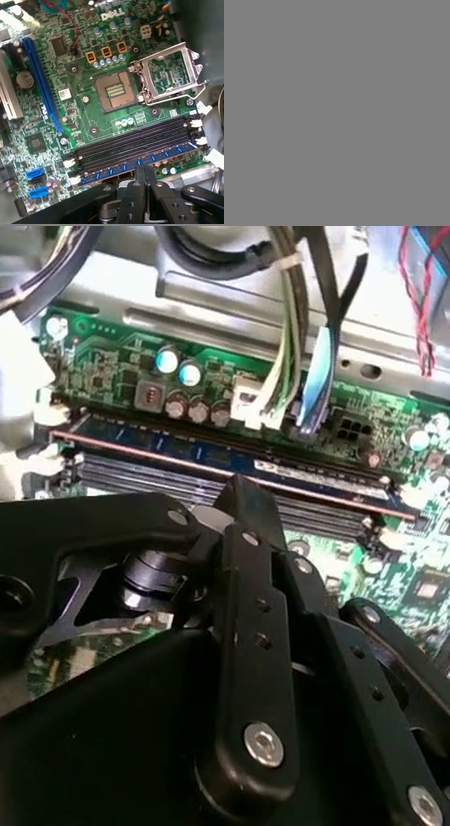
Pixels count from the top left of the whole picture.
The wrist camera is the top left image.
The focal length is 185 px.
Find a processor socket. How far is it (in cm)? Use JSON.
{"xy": [116, 91], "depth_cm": 21.7}
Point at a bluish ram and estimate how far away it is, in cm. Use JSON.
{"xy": [144, 161], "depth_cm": 19.8}
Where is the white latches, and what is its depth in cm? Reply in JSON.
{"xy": [199, 140], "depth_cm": 20.6}
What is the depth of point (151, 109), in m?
0.219
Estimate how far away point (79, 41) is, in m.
0.213
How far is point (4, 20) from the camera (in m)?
0.211
